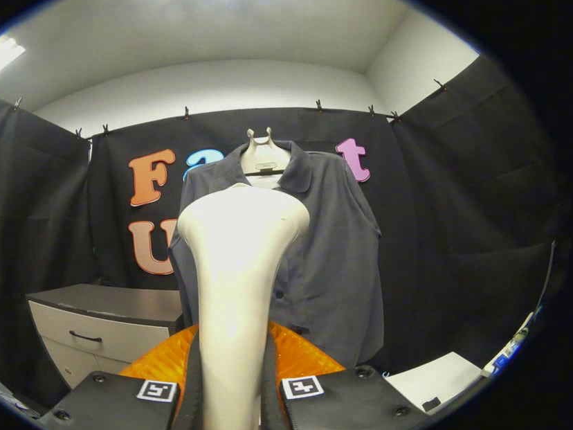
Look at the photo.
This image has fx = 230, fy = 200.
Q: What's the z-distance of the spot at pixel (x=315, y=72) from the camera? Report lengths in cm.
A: The spot at pixel (x=315, y=72) sits about 170.9 centimeters away.
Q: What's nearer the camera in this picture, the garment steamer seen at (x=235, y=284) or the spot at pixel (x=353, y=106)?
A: Closer: the garment steamer seen at (x=235, y=284)
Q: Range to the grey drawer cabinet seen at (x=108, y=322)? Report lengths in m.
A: It's about 0.371 meters away.
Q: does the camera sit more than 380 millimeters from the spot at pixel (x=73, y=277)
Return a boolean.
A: true
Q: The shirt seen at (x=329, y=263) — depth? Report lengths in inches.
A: 20.0 inches or so.
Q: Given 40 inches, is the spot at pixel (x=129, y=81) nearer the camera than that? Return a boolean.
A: false
